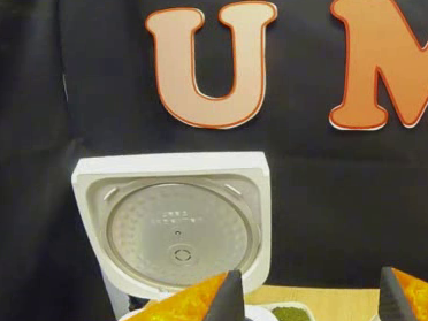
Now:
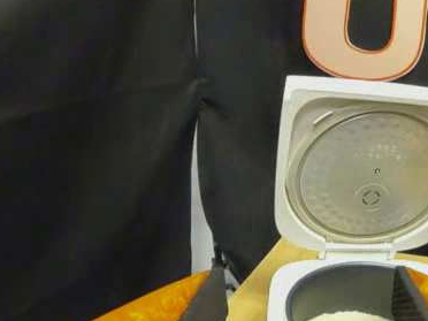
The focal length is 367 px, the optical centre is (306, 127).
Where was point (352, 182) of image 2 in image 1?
[160, 243]
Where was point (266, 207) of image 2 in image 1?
hidden
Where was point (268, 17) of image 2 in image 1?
[131, 71]
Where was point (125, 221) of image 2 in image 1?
[31, 276]
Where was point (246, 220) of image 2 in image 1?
hidden
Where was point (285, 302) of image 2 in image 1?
out of view
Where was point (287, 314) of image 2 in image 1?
out of view
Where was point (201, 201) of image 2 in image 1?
hidden
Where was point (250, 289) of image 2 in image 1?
out of view
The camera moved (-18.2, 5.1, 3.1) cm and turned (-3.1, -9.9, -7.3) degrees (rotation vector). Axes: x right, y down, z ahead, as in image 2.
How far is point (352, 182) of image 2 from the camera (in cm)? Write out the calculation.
Same point in image 1: (160, 243)
Lens distortion: too large to triangulate
Depth ~ 42.8 cm
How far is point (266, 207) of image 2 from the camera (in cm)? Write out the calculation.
Same point in image 1: hidden, so can't triangulate
Depth ~ 101.1 cm
